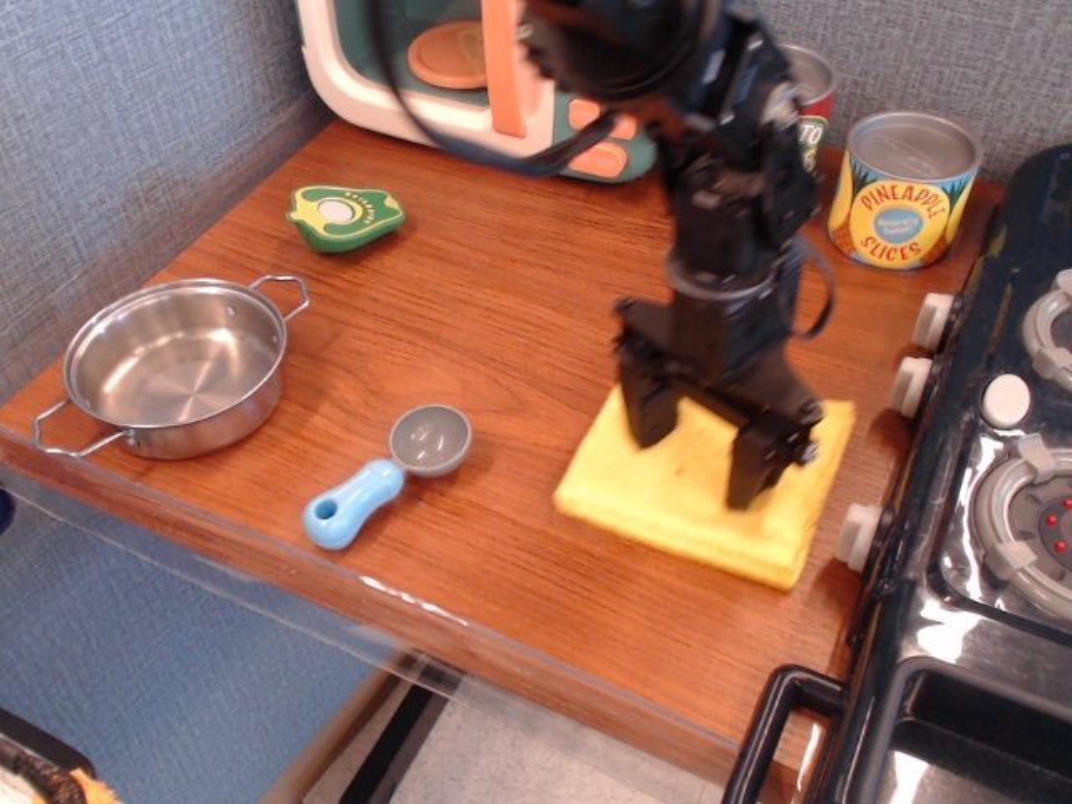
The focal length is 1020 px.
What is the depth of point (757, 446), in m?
0.394
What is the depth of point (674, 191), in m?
0.368
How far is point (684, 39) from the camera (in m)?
0.241
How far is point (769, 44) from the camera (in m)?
0.290
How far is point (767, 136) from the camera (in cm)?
31.1
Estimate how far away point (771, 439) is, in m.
0.391
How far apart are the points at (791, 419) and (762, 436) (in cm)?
1.3
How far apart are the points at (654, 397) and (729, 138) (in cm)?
17.2
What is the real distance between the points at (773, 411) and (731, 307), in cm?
5.1
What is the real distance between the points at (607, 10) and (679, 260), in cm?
16.1
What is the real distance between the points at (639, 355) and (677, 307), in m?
0.044
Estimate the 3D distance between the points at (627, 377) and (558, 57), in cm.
19.6
